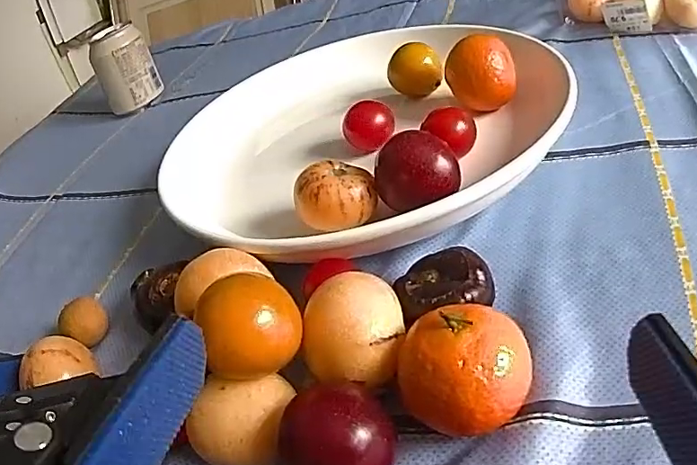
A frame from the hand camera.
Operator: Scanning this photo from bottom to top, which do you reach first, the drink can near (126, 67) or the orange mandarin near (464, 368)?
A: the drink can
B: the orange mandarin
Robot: B
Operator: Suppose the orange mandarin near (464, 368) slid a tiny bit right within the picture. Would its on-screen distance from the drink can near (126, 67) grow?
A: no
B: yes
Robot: B
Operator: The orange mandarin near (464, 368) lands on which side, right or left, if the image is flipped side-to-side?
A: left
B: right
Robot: A
